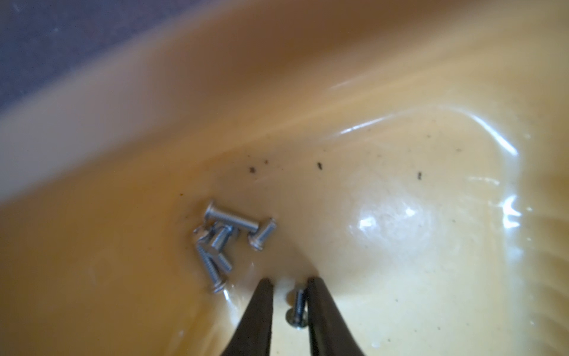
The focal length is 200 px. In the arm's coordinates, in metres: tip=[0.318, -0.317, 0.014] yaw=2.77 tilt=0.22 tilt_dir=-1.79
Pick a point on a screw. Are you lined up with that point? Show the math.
Screw: at (257, 239)
Going straight down, the gripper lands at: (286, 288)
Gap right in the picture ≈ -0.012 m
Gap up in the picture ≈ 0.028 m
Picture right, in the arm's axes = (cos(yaw), sin(yaw)) = (cos(2.77), sin(2.77)) = (-0.932, 0.363)
Picture up, in the arm's axes = (-sin(yaw), cos(yaw)) = (-0.363, -0.932)
Move = gap right × picture right + gap up × picture up = -0.012 × (-0.932, 0.363) + 0.028 × (-0.363, -0.932) = (0.001, -0.030) m
Goal = tip + move = (0.318, -0.317) + (0.001, -0.030) = (0.319, -0.347) m
Length of the move = √(0.001² + (-0.030)²) = 0.030 m
Lined up (within 0.02 m)? 0.030 ≥ 0.02, so no
